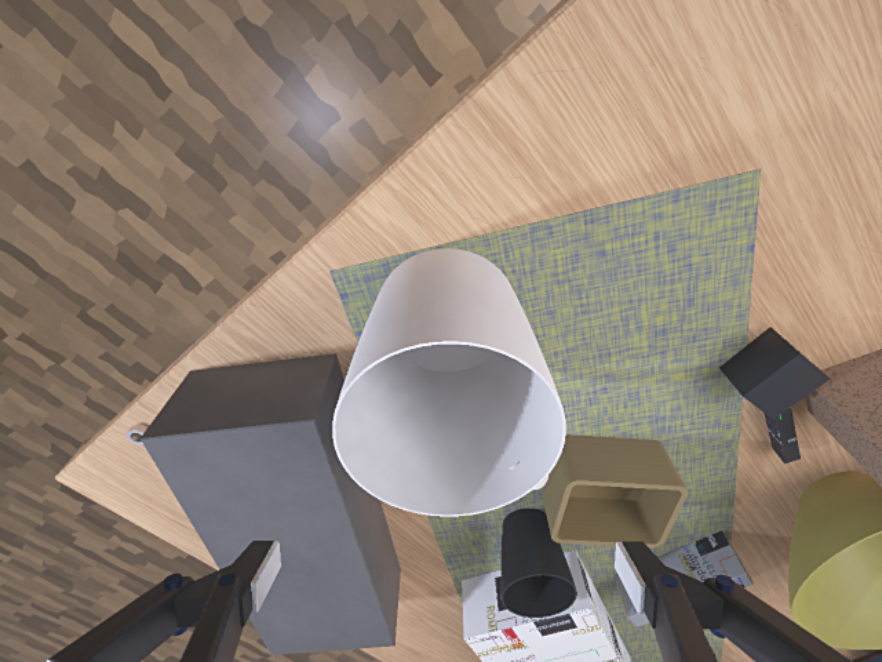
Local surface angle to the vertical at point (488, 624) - 0°
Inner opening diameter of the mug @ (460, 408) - 3.8 inches
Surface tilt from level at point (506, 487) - 89°
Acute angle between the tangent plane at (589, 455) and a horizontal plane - 90°
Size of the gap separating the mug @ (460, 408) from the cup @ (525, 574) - 4.3 inches
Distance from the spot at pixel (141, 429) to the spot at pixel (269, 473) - 5.0 inches
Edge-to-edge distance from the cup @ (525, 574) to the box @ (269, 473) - 3.3 inches
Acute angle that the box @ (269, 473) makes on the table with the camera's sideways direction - 82°
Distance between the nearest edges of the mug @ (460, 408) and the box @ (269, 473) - 1.1 inches
